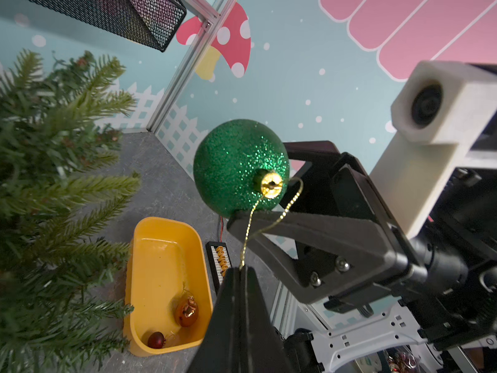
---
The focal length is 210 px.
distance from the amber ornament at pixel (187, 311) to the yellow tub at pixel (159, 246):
165mm
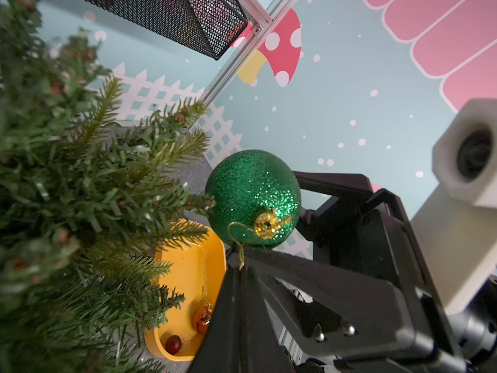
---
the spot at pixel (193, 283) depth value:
492mm
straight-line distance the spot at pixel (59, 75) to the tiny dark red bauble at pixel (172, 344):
461mm
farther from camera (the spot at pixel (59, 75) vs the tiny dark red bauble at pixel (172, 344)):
The tiny dark red bauble at pixel (172, 344)
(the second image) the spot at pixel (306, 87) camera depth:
631mm
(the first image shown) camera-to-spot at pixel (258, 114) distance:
679mm
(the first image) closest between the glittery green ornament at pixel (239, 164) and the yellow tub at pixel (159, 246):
The glittery green ornament
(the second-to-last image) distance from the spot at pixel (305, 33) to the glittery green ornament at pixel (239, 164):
640mm
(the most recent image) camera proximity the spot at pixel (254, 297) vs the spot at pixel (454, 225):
The spot at pixel (254, 297)
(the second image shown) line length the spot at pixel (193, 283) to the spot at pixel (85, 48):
505mm
